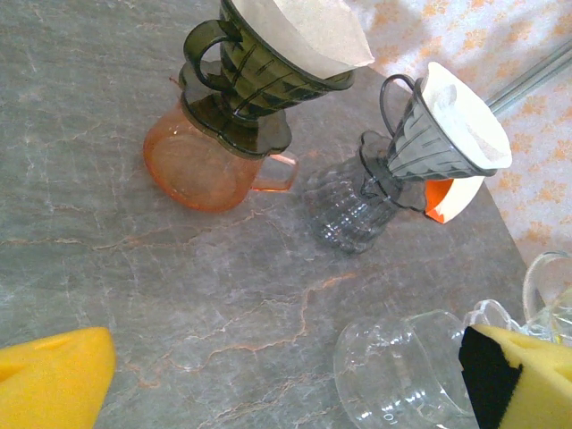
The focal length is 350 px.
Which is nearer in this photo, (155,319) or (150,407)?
(150,407)

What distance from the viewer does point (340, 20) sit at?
224mm

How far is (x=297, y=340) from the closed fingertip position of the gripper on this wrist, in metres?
0.23

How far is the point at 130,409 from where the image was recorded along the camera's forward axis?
0.702 feet

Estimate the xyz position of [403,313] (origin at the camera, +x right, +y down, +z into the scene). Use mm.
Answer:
(144, 116, 414)

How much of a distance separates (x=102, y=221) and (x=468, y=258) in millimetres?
555

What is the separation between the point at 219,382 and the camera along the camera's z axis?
0.829ft

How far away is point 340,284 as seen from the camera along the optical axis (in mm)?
375

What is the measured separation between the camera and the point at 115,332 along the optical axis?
0.23 metres

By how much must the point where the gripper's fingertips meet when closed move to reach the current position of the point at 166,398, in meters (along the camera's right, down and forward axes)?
(-0.077, 0.085, 0.135)

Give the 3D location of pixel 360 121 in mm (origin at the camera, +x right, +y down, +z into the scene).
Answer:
(135, -161, 600)

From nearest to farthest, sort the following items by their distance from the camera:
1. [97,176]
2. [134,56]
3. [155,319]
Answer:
[155,319]
[97,176]
[134,56]

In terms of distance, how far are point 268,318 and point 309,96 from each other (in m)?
0.18

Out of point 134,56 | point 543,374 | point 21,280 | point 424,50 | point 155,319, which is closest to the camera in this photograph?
point 543,374

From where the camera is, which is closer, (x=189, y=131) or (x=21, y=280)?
(x=21, y=280)

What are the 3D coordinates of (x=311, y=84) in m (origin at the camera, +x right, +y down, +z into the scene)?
(0.018, -0.077, 0.208)

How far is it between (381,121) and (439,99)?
0.40 meters

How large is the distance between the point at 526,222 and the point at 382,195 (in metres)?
0.67

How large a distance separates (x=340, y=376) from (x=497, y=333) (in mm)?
258

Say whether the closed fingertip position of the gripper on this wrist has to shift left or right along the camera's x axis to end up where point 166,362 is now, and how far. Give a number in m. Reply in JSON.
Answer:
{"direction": "left", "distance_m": 0.080}

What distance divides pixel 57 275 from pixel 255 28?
19.6 cm

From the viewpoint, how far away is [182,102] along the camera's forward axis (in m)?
0.24

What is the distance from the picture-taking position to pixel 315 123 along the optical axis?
507mm

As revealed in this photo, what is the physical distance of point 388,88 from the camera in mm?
759

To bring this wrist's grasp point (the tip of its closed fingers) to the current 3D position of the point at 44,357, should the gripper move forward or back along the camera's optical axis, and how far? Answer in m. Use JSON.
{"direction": "back", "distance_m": 0.019}

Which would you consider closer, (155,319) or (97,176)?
(155,319)

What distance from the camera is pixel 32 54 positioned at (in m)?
0.29
